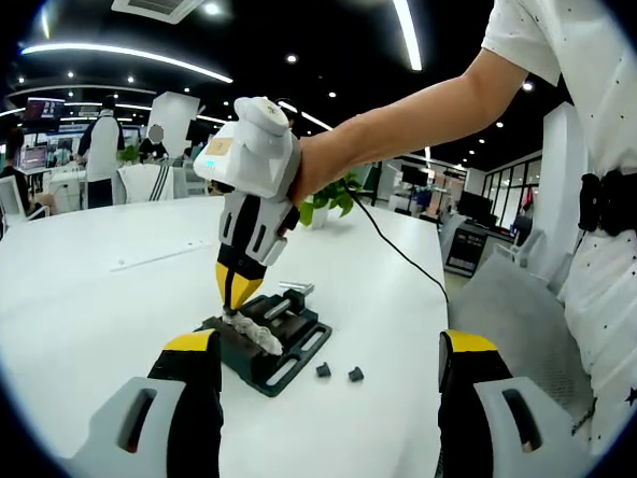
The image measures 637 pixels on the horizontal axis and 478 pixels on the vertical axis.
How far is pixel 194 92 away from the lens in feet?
14.159

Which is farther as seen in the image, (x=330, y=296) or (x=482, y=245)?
(x=482, y=245)

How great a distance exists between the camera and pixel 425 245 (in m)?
0.956

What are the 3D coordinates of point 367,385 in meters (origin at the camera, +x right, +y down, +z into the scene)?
(0.057, 0.176, 0.226)

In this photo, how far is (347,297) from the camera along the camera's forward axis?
432mm

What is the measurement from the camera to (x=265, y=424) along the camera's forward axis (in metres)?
0.159

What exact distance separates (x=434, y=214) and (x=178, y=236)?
6073mm

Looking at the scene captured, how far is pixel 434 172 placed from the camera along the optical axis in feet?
18.783

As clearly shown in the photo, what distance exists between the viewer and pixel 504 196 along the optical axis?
15.229 feet

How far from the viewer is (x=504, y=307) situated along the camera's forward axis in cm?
27.2

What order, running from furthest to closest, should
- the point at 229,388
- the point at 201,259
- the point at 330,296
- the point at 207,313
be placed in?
the point at 201,259
the point at 330,296
the point at 207,313
the point at 229,388

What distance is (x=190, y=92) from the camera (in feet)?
14.030

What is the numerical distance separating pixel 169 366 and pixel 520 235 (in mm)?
3575

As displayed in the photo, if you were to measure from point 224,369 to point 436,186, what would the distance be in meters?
6.639

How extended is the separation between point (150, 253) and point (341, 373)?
18.81 inches

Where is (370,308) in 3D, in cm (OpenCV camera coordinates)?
(9.7, 13.0, 40.5)

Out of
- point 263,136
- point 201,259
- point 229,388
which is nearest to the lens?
point 263,136

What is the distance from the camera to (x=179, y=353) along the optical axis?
2.90 inches

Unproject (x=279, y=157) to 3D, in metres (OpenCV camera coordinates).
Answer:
(-0.032, -0.065, 0.172)

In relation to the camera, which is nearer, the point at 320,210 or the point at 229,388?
the point at 229,388

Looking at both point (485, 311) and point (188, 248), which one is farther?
point (188, 248)

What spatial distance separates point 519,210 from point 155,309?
6092mm

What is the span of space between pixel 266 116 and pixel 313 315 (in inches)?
10.69
